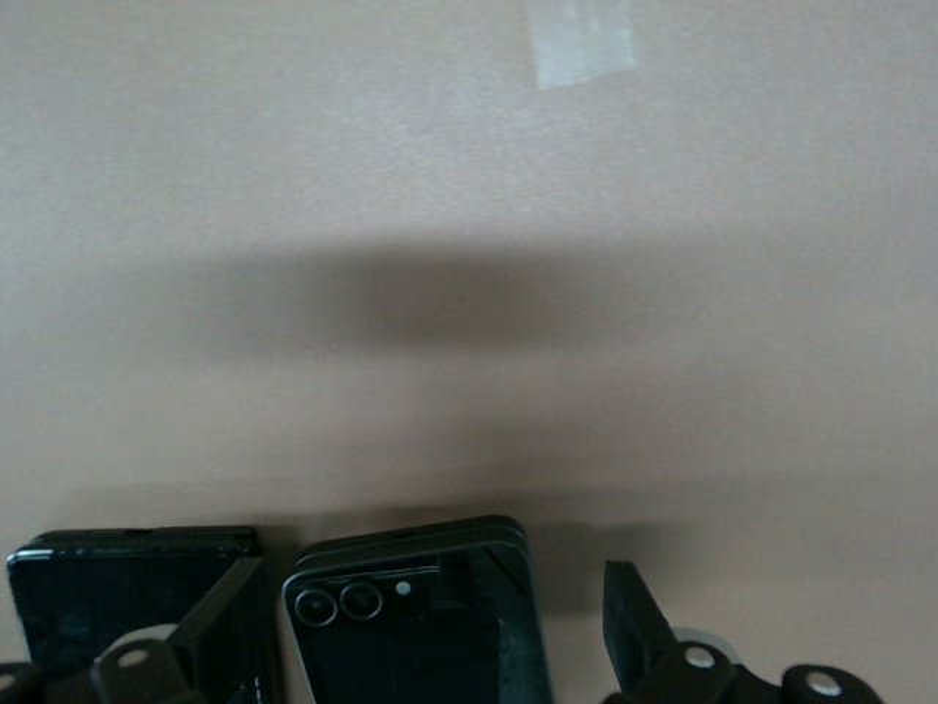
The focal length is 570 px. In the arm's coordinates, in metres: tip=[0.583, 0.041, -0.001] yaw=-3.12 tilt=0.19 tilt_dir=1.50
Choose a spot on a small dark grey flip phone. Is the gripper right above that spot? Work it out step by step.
Small dark grey flip phone: at (418, 624)
Spot straight below the gripper: (437, 573)
Offset right in the picture ≈ -0.005 m
Offset up in the picture ≈ -0.010 m
Picture right, in the arm's axes = (cos(yaw), sin(yaw)) = (cos(-3.12), sin(-3.12)) = (-1.000, -0.022)
Picture up, in the arm's axes = (-sin(yaw), cos(yaw)) = (0.022, -1.000)
Move = offset right × picture right + offset up × picture up = -0.005 × (-1.000, -0.022) + (-0.010) × (0.022, -1.000) = (0.005, 0.010) m
Target = tip + move = (0.583, 0.041) + (0.005, 0.010) = (0.588, 0.051) m
Length of the move = √(0.005² + 0.010²) = 0.011 m
Lined up (within 0.02 m)? 0.011 < 0.02, so yes
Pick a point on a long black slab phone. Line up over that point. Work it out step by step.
Long black slab phone: at (139, 602)
Spot straight below the gripper: (437, 573)
Offset right in the picture ≈ -0.089 m
Offset up in the picture ≈ -0.009 m
Picture right, in the arm's axes = (cos(yaw), sin(yaw)) = (cos(-3.12), sin(-3.12)) = (-1.000, -0.022)
Picture up, in the arm's axes = (-sin(yaw), cos(yaw)) = (0.022, -1.000)
Move = offset right × picture right + offset up × picture up = -0.089 × (-1.000, -0.022) + (-0.009) × (0.022, -1.000) = (0.089, 0.011) m
Target = tip + move = (0.583, 0.041) + (0.089, 0.011) = (0.672, 0.052) m
Length of the move = √(0.089² + 0.011²) = 0.090 m
Lined up already (within 0.02 m)? 0.090 ≥ 0.02, so no
